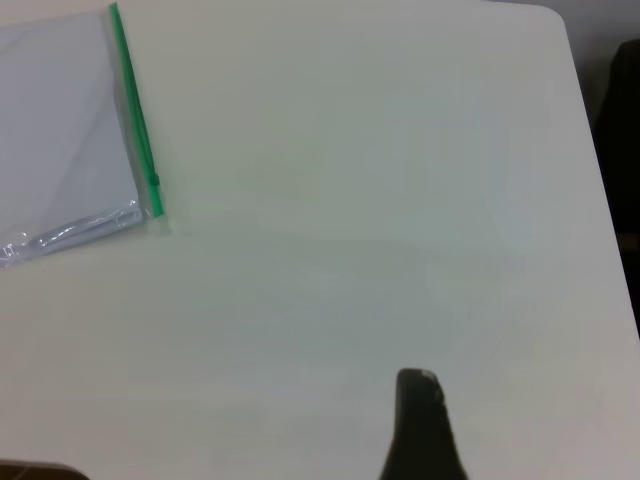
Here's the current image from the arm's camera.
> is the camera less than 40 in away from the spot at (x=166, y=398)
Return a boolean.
true
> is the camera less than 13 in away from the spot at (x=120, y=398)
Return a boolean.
false
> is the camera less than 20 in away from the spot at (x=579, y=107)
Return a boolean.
false
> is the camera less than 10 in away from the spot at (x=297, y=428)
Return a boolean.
false
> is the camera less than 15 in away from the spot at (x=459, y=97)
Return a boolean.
false
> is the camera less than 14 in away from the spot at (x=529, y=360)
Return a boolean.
false
